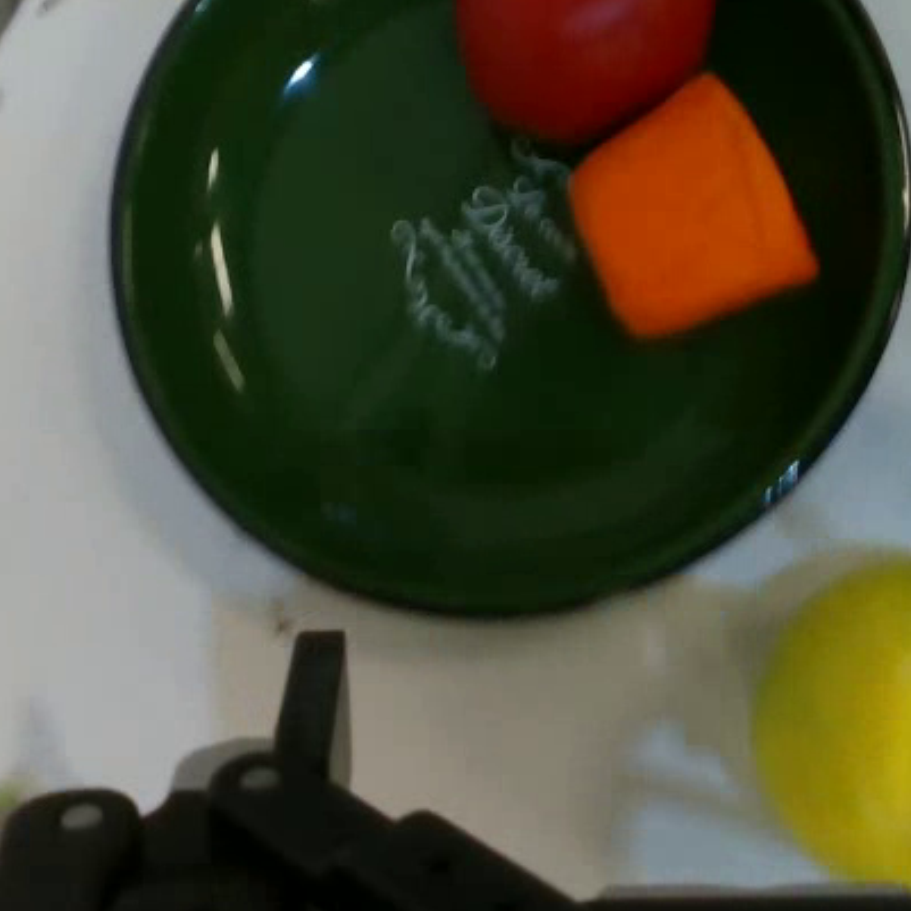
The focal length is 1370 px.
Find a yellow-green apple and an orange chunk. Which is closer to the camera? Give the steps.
Yellow-green apple: at (859, 728), depth ≈ 30.8 cm
Orange chunk: at (694, 210), depth ≈ 34.8 cm
Depths: 30.8 < 34.8
Closer: yellow-green apple
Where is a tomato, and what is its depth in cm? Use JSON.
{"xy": [587, 1], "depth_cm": 34.7}
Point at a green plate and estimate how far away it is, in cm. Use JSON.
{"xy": [328, 339], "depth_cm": 42.1}
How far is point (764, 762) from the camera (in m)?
0.336
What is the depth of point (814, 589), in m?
0.383
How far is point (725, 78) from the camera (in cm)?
39.8
